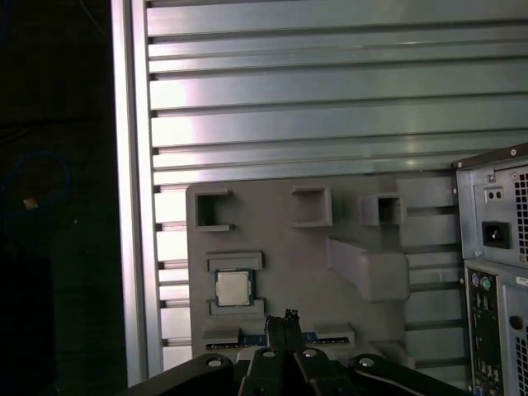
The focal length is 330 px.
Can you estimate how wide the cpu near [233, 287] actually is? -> Best guess: 3.8 cm.
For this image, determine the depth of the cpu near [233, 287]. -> Its depth is about 31.9 cm.
